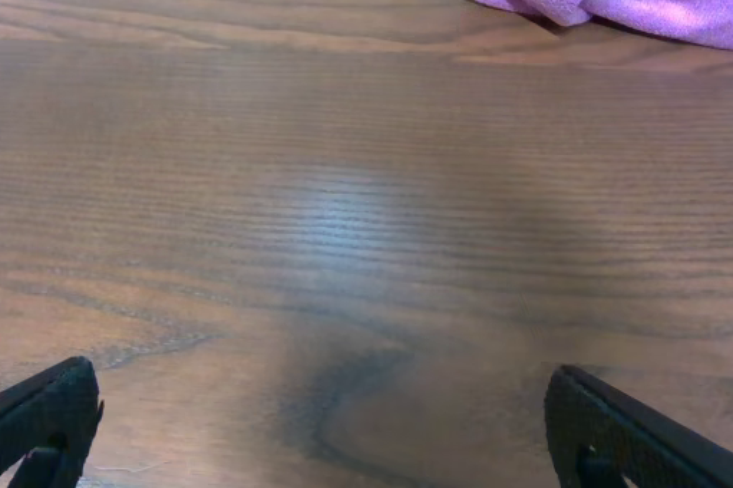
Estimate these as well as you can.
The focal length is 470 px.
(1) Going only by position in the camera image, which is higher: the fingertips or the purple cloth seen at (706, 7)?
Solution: The purple cloth seen at (706, 7)
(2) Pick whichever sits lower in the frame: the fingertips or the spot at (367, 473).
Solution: The spot at (367, 473)
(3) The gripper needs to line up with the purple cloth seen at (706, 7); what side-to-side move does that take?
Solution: Right: 0.218 metres
